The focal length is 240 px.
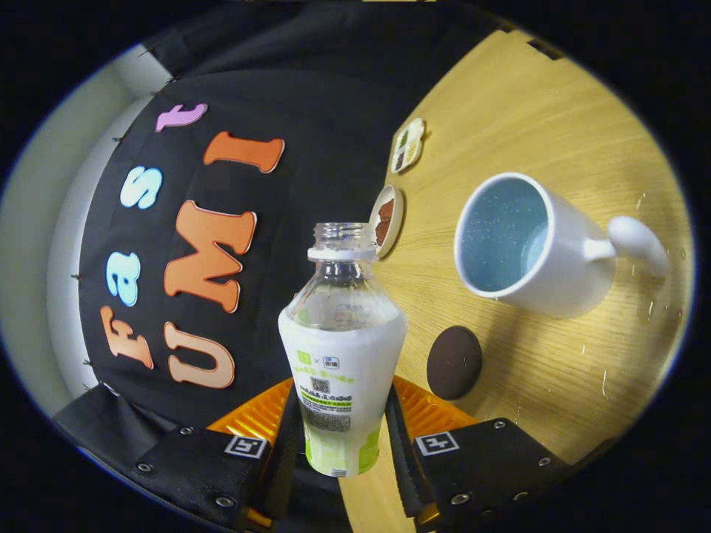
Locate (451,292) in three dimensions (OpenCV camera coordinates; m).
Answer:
(0.126, 0.038, 0.300)

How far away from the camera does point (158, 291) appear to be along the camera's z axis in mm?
625

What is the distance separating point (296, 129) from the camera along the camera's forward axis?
2.324 ft

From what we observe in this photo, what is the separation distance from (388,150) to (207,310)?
86.8cm

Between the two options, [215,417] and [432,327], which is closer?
[432,327]

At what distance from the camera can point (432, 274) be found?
366 mm

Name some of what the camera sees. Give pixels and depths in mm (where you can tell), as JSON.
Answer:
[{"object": "dark round coaster", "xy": [454, 363], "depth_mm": 243}, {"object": "white cup", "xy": [532, 248]}, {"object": "tabletop", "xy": [529, 126]}, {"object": "divided dish", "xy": [409, 146], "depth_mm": 563}, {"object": "round dish", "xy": [387, 220], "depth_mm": 574}, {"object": "bottle", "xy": [340, 347], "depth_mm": 84}]

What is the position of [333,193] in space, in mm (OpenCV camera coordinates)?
(-66, -263, 728)

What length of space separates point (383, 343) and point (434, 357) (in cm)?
23.5

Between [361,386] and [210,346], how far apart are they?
0.785 metres

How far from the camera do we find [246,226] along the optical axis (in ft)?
2.201

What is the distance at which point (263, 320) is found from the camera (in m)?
0.692

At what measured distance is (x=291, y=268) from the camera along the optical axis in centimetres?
70.5

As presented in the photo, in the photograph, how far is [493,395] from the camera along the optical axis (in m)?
0.169

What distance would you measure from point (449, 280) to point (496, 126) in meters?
0.273

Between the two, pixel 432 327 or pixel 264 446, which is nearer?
pixel 264 446

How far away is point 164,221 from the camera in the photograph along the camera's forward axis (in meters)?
0.628

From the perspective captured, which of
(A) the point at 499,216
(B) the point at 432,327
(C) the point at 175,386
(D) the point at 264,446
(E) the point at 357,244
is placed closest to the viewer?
(D) the point at 264,446
